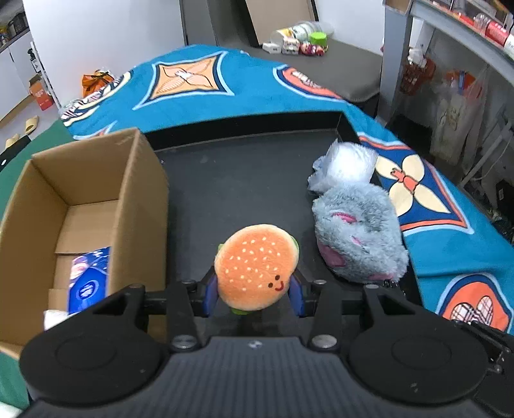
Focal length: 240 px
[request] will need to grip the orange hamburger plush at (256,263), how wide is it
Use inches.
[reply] Approx. 1.8 inches.
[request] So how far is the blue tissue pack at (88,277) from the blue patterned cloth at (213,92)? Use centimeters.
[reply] Approx. 34.7 centimeters.
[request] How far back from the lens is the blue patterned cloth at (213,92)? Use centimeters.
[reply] Approx. 37.6 centimeters.
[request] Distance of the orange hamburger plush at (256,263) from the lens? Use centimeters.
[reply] Approx. 12.7 centimeters.
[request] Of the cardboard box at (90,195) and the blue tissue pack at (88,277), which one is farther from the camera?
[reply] The cardboard box.
